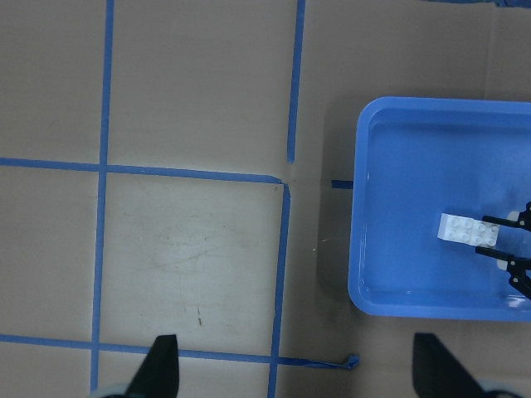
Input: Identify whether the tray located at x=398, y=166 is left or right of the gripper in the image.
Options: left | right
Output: right
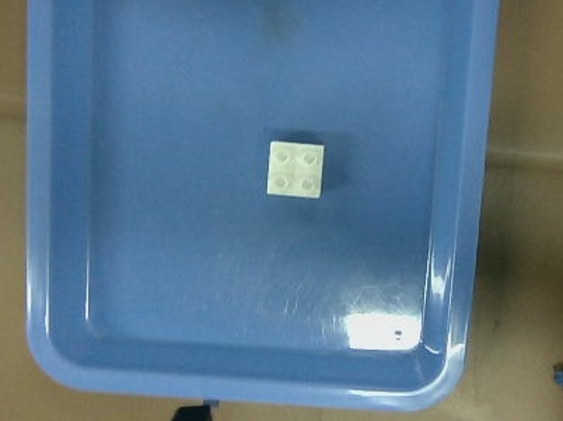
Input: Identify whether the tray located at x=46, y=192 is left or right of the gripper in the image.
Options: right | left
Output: left
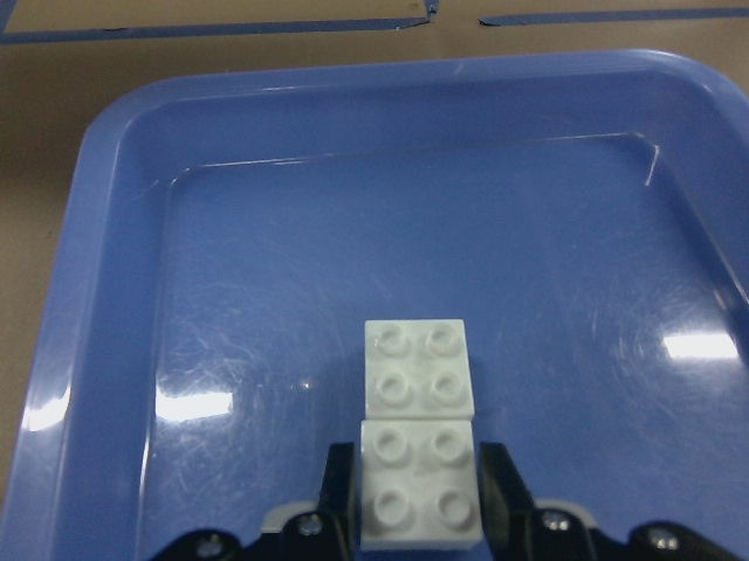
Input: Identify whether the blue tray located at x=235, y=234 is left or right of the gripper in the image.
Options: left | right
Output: left
